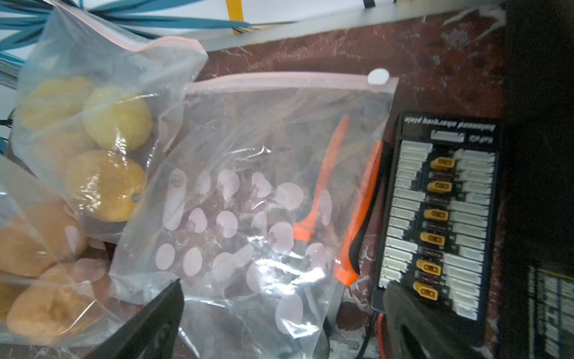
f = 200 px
Is the camera more than 300 millimeters away from the spot at x=492, y=176?
No

Is the camera more than 300 millimeters away from the spot at x=122, y=222?
No

Is the camera more than 500 millimeters away from the spot at x=44, y=16?
No

Is the camera more than 300 millimeters away from the spot at x=452, y=296?
No

Is the camera more than 92 millimeters away from the spot at x=375, y=53?
Yes

Is the camera more than 80 millimeters away from the spot at x=517, y=80?
Yes

Does the spot at x=179, y=321 fall at a range of less than 43 millimeters from the camera?
No

